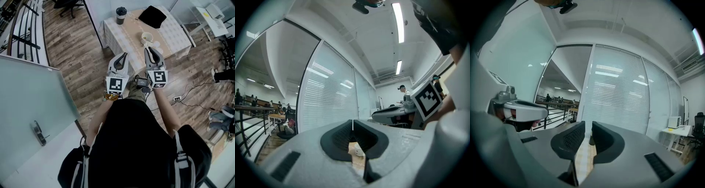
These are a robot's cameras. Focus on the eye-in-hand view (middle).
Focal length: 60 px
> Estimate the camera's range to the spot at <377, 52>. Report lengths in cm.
204.3 cm from the camera.
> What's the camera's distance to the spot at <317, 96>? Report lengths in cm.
Maybe 59.0 cm.
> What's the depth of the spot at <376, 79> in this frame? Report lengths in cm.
About 399.6 cm from the camera.
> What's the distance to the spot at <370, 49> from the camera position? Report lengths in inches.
It's roughly 75.0 in from the lens.
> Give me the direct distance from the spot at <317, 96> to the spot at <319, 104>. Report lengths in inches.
Around 3.6 in.
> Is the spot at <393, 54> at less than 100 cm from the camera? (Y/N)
N
